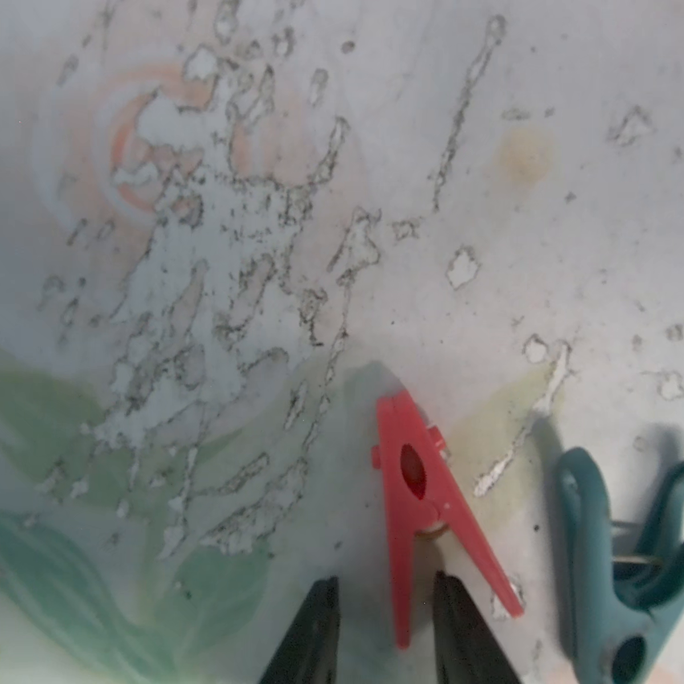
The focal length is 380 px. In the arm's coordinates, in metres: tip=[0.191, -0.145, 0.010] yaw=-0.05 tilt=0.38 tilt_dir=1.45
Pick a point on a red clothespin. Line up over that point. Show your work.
Red clothespin: pixel (412, 491)
Going straight down, the gripper lands at: (386, 582)
Error right in the image ≈ 0.007 m
Error up in the image ≈ 0.024 m
Image right, in the arm's axes = (cos(yaw), sin(yaw)) = (cos(-0.05), sin(-0.05)) = (0.999, -0.050)
Image up, in the arm's axes = (-sin(yaw), cos(yaw)) = (0.050, 0.999)
Move = error right * image right + error up * image up = 0.007 * (0.999, -0.050) + 0.024 * (0.050, 0.999) = (0.008, 0.024) m
Target = tip + move = (0.191, -0.145) + (0.008, 0.024) = (0.199, -0.121) m
Distance to move = sqrt(0.008^2 + 0.024^2) = 0.025 m
Lined up to begin with (within 0.02 m)? 0.025 >= 0.02, so no
